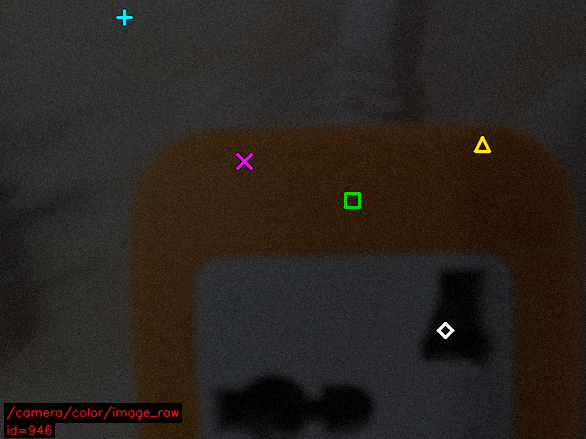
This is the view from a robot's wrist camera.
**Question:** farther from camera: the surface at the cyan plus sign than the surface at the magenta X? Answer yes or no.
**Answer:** Yes.

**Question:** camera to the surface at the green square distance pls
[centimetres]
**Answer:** 7.8 cm.

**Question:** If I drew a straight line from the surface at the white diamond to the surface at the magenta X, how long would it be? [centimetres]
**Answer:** 3.0 cm.

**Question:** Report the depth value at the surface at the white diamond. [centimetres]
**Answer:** 7.9 cm.

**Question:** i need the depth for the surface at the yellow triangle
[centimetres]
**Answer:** 7.8 cm.

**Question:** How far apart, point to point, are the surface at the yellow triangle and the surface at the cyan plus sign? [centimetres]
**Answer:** 6.9 cm.

